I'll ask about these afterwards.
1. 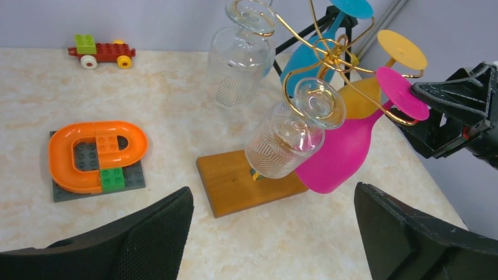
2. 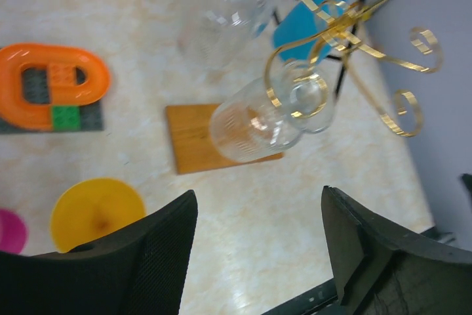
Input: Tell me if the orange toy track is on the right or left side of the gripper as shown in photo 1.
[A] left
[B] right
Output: [A] left
